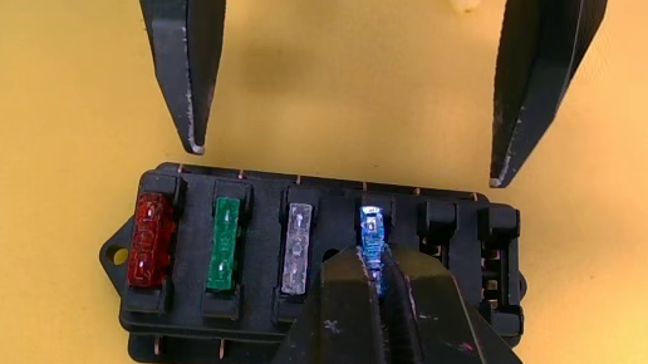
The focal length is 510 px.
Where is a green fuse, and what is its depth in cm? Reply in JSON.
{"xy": [226, 245], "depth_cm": 11.4}
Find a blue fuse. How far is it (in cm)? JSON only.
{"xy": [369, 227], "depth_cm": 11.3}
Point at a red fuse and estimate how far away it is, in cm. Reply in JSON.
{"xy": [151, 242], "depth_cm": 11.1}
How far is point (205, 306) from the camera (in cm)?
11.2
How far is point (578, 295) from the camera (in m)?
0.142
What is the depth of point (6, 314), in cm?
12.5
